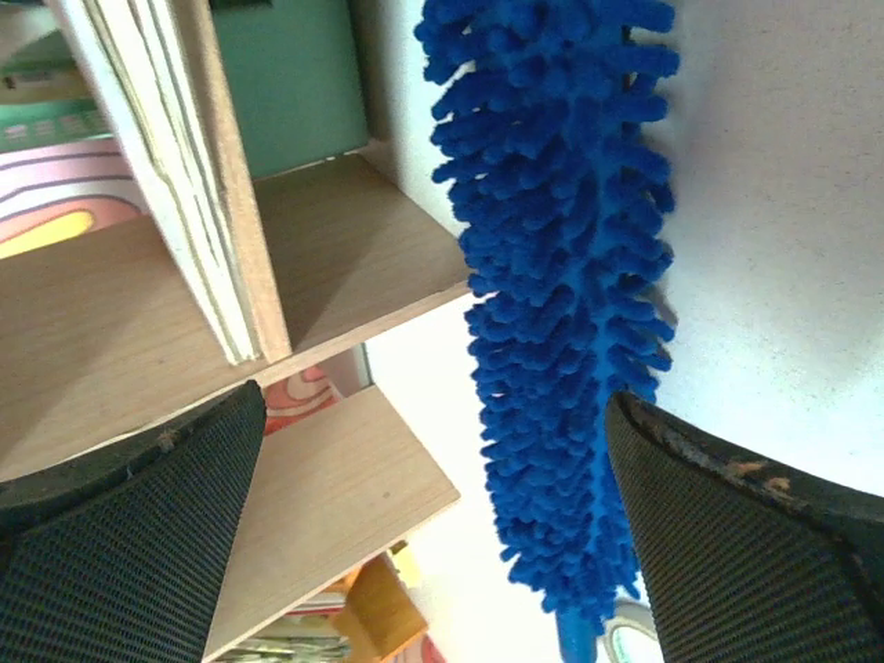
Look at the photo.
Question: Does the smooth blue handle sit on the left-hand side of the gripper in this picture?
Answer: no

